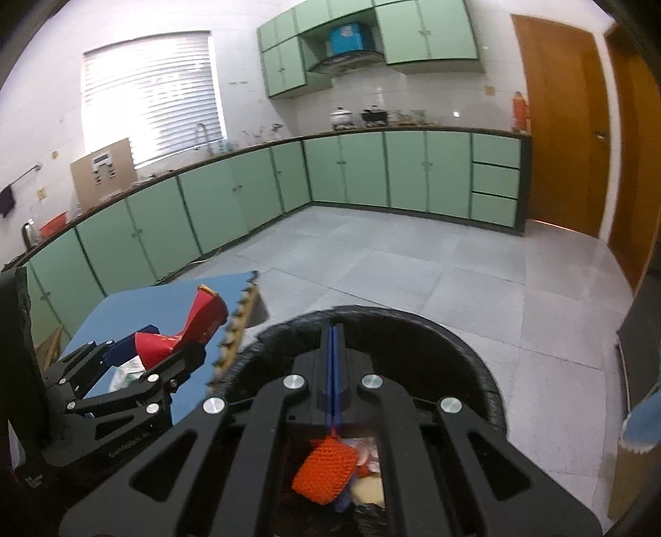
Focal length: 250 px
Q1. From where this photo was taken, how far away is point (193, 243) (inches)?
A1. Approximately 68.9 inches.

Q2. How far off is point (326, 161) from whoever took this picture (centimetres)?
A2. Approximately 229.6 centimetres.

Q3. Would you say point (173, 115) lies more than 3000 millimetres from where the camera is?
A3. No.

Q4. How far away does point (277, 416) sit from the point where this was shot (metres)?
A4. Approximately 0.063 metres.

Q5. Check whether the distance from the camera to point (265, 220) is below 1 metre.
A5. No.

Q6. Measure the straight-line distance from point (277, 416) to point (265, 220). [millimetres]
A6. Approximately 2313 millimetres.

